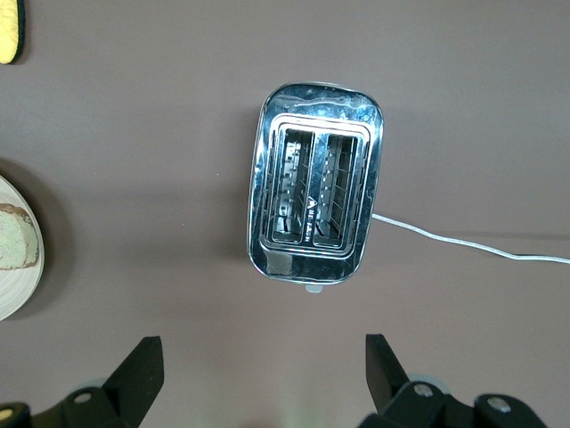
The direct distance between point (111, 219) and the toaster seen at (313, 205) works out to 0.384 m.
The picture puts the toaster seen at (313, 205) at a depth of 0.430 m.
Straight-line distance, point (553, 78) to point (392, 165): 0.304 m.
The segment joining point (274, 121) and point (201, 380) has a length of 0.528 m.
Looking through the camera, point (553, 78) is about 0.575 m away.
